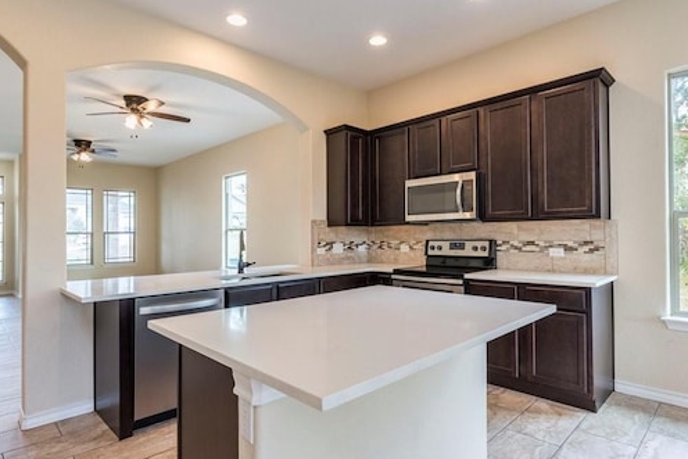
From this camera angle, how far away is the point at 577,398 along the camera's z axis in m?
2.75

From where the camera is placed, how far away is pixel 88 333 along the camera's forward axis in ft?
9.21

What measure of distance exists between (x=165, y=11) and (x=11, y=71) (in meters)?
2.19

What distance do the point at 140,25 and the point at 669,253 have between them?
14.1ft

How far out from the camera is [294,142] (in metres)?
5.75

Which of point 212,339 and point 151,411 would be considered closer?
point 212,339

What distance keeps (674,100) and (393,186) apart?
240 cm

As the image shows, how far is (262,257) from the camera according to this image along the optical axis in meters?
6.29

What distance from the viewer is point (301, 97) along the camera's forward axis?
14.1 ft

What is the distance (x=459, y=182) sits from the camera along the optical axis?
144 inches

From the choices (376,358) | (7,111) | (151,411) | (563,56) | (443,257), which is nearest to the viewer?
(376,358)

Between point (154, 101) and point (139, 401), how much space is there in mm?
3442

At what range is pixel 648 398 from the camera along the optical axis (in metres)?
2.92

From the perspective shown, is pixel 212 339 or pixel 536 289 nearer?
pixel 212 339

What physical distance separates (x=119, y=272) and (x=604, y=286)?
9203mm

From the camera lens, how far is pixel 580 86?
301cm

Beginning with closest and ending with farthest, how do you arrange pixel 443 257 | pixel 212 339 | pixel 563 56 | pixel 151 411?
pixel 212 339
pixel 151 411
pixel 563 56
pixel 443 257

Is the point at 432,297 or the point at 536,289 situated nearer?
the point at 432,297

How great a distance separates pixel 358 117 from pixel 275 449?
14.3ft

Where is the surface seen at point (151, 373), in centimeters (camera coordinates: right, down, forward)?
(-125, 94, 259)

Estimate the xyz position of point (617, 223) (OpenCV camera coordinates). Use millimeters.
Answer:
(2100, -40, 3096)

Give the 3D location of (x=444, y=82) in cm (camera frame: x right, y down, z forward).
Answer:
(106, -154, 426)

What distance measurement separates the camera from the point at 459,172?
12.3 feet
